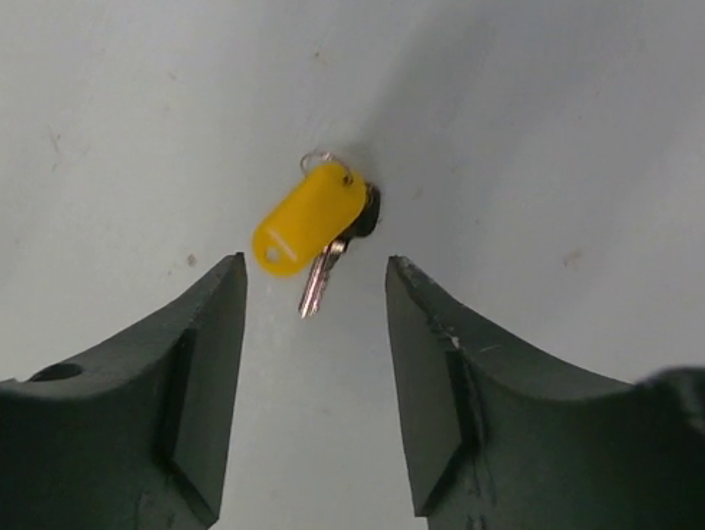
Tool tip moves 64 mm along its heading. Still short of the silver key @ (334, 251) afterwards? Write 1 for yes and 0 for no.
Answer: 0
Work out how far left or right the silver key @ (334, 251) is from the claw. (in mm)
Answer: Right by 6 mm.
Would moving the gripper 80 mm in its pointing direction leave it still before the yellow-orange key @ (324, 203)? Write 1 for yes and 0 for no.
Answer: 0
